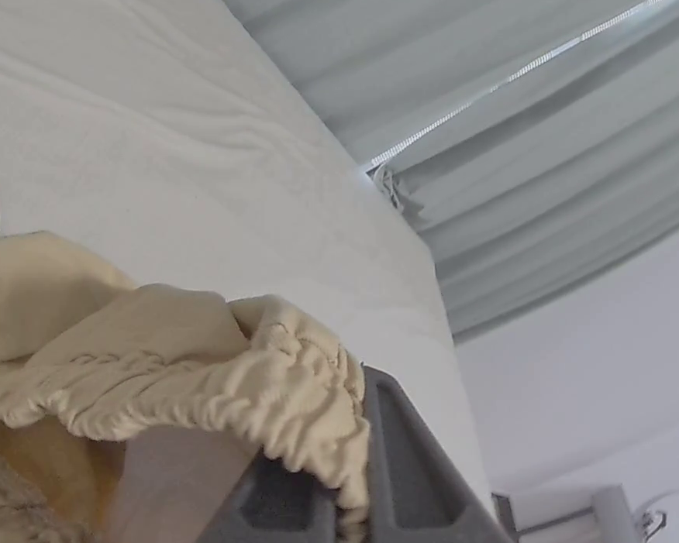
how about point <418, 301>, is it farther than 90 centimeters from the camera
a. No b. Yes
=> b. Yes
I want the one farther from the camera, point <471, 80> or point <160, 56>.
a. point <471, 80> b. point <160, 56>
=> a. point <471, 80>
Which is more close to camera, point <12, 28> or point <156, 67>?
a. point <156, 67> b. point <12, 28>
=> b. point <12, 28>
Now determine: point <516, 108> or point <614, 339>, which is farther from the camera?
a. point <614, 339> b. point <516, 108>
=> a. point <614, 339>
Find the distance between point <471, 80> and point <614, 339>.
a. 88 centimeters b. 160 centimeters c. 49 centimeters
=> b. 160 centimeters
